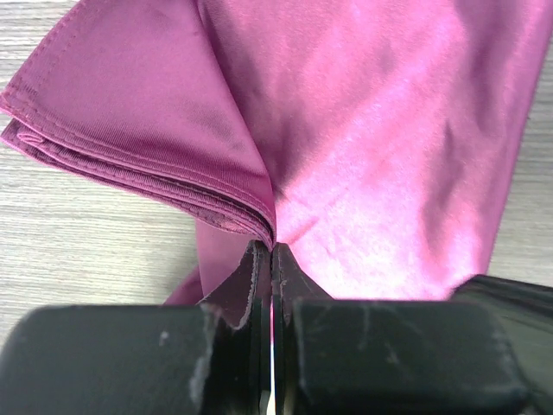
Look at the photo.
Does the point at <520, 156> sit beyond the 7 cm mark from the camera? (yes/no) Yes.
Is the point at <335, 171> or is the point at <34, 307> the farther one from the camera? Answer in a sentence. Of the point at <335, 171> and the point at <34, 307>, the camera is farther from the point at <34, 307>.
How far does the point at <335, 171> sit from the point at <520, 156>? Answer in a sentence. Measured in 3D, the distance from the point at <520, 156> to the point at <335, 171> is 9.2 cm.
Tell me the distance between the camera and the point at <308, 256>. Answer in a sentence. The image puts the point at <308, 256> at a depth of 20.7 cm.
